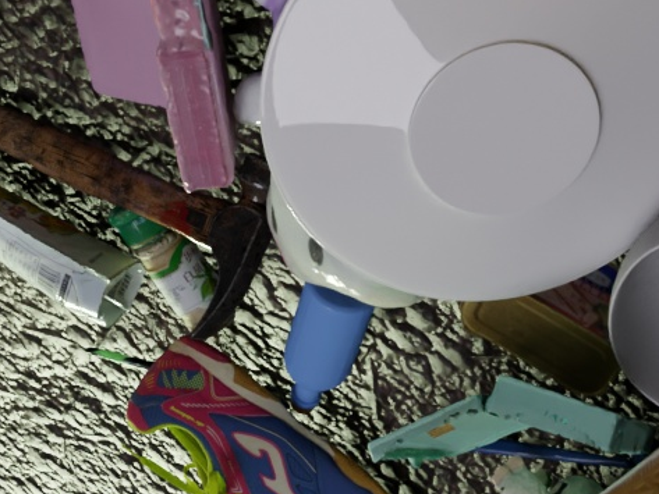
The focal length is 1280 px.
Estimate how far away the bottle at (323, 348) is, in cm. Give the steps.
Endpoints: (341, 293), (297, 409)
True size ≈ 8.3 cm
Size in pixels = √((341 − 297)² + (409 − 293)²) = 124 px
Distance = focal length × true size / size in pixels = 1280 × 8.3 / 124 = 85.7 cm
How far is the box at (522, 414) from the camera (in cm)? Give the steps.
Endpoints: (367, 445), (653, 434)
True size ≈ 16.2 cm
Size in pixels = √((653 − 367)² + (445 − 434)²) = 286 px
Distance = focal length × true size / size in pixels = 1280 × 16.2 / 286 = 72.5 cm
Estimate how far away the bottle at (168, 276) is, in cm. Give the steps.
Endpoints: (115, 208), (198, 323)
True size ≈ 9.8 cm
Size in pixels = √((198 − 115)² + (323 − 208)²) = 142 px
Distance = focal length × true size / size in pixels = 1280 × 9.8 / 142 = 88.3 cm
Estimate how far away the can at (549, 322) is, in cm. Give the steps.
Endpoints: (460, 317), (607, 317)
True size ≈ 8.4 cm
Size in pixels = 607 − 460 = 147 px
Distance = focal length × true size / size in pixels = 1280 × 8.4 / 147 = 73.1 cm
